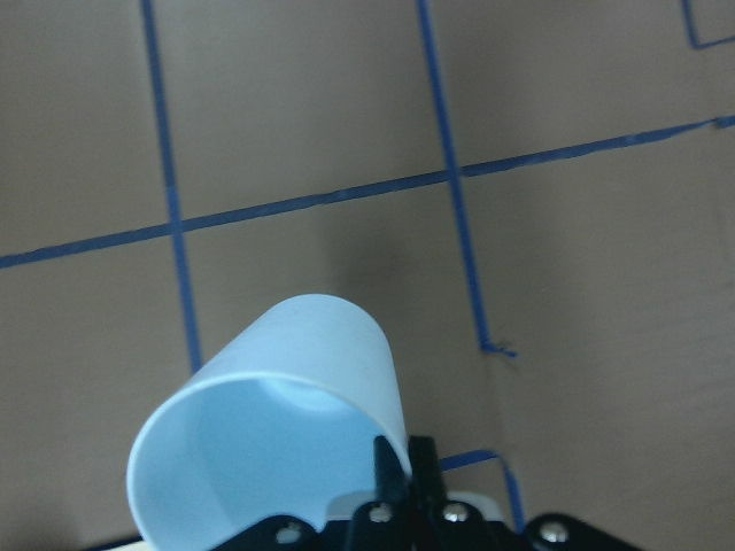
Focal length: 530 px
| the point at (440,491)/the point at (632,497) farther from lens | The point at (632,497). |
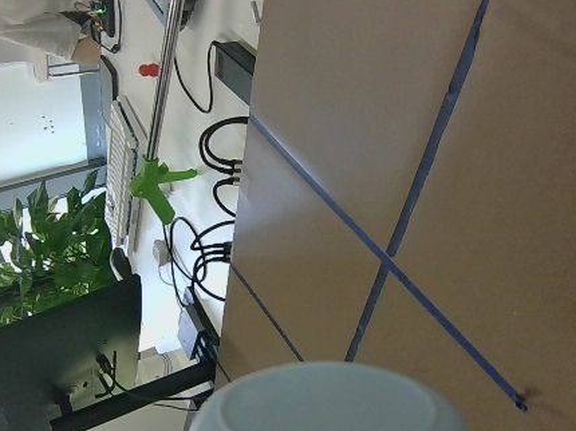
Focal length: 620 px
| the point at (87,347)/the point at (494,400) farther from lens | The point at (87,347). |
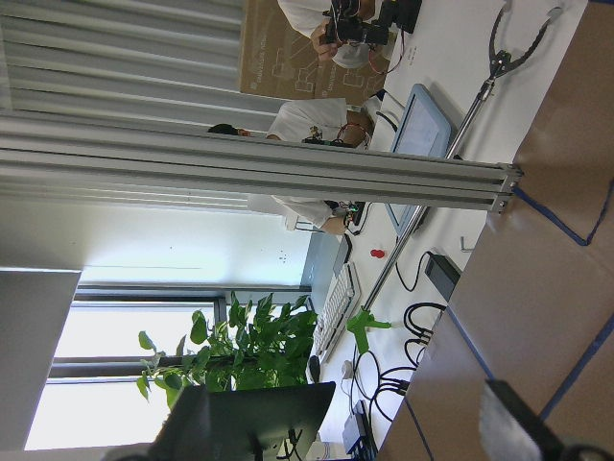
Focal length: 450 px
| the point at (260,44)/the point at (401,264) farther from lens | The point at (260,44). |
